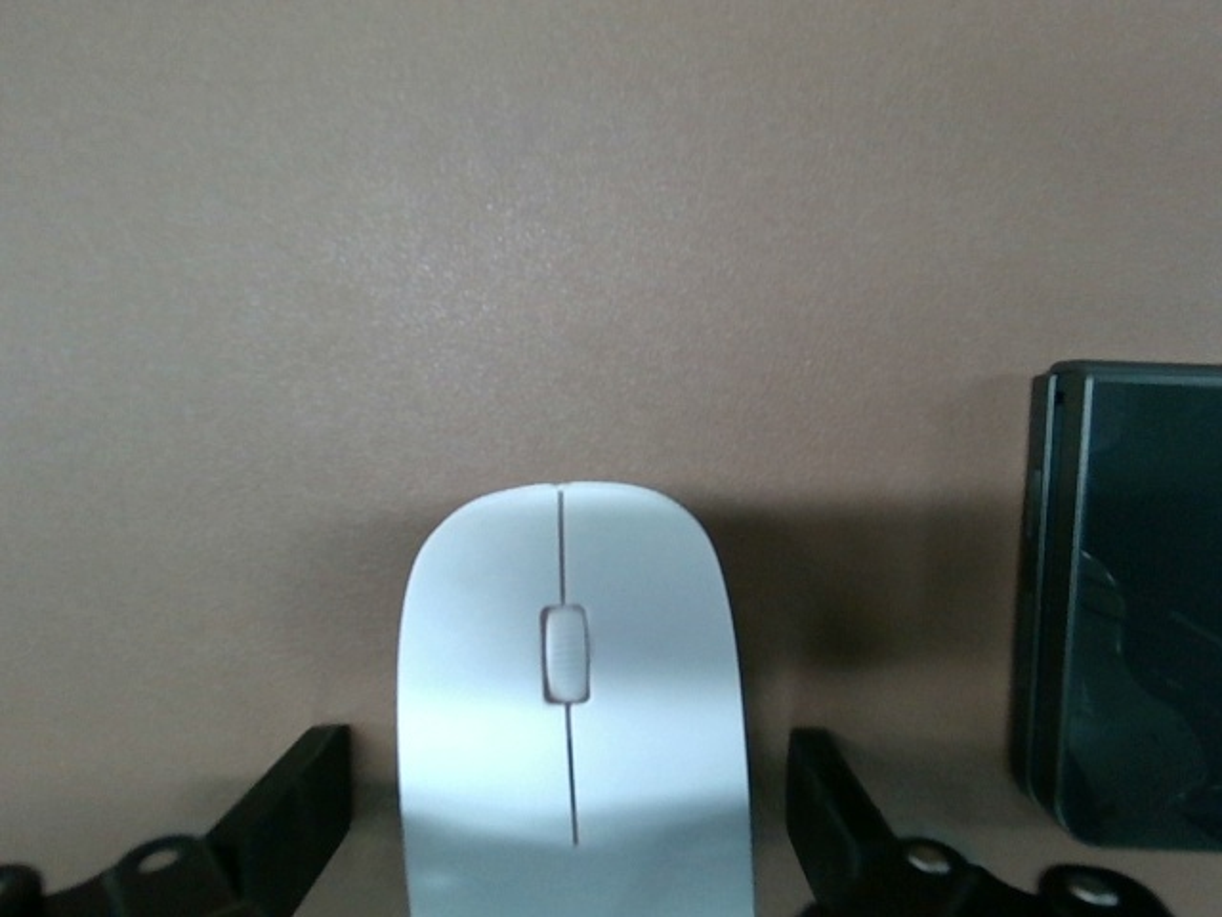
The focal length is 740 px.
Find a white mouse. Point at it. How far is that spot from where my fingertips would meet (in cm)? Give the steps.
Where the fingertips would meet: at (570, 746), depth ≈ 16.4 cm
White mouse: at (575, 746), depth ≈ 12.6 cm
Forward = object depth - fingertip depth = 12.6 - 16.4 = -3.8 cm
Right of the fingertips ≈ 0.3 cm
Down from the fingertips ≈ -1.5 cm
Distance = √(forward² + right² + down²) = √((-3.8)² + 0.3² + (-1.5)²) = 4.1 cm
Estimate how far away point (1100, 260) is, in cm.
13.7
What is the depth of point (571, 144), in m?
0.14
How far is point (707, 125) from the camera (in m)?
0.14
